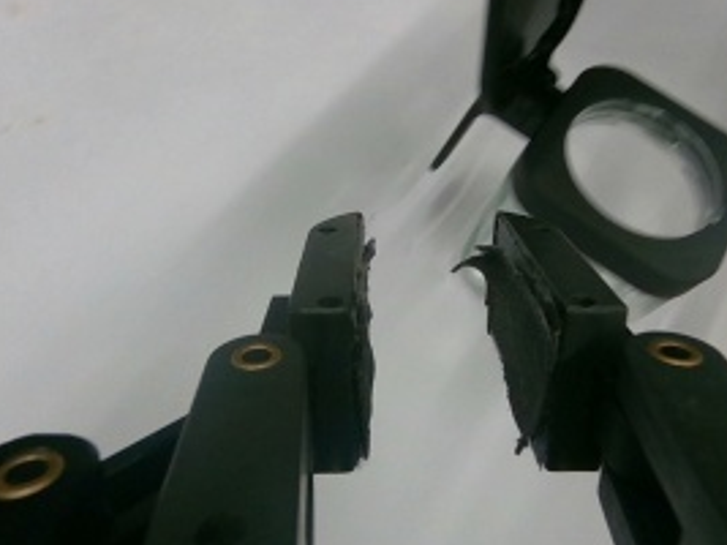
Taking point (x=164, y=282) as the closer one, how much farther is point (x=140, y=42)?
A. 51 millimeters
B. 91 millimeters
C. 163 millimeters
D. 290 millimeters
A. 51 millimeters
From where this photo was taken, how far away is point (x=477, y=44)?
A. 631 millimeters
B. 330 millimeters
B. 330 millimeters
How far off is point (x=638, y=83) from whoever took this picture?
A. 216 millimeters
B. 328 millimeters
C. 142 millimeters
A. 216 millimeters
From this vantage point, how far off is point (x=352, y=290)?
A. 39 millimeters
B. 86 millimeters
B. 86 millimeters
